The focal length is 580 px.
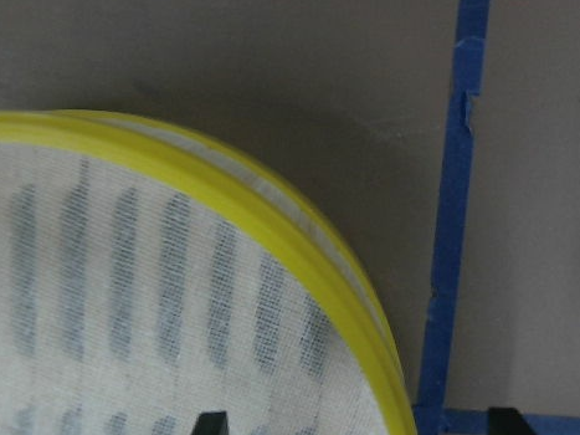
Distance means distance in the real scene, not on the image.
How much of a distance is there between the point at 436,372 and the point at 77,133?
14.6 centimetres

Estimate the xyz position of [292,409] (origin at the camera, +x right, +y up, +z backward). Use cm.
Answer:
(0.1, -6.4, -19.1)

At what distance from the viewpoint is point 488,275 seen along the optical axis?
0.664ft

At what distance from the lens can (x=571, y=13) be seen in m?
0.185

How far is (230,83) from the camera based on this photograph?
7.75 inches

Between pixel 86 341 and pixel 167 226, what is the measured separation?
0.163 ft

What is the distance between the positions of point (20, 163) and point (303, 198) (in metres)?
0.090

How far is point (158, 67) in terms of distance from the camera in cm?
19.8

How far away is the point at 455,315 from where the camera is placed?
20.6cm

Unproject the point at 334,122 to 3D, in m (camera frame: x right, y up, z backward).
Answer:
(0.015, 0.032, -0.197)

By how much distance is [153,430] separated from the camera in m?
0.200

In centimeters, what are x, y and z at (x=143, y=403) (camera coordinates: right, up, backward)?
(-5.0, -6.3, -19.8)

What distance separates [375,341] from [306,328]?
0.037 metres

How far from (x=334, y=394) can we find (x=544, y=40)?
0.135 meters

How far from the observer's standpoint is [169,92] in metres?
0.199

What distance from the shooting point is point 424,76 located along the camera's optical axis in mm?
192

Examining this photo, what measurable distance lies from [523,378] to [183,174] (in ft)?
0.481

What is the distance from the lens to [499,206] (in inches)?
7.79
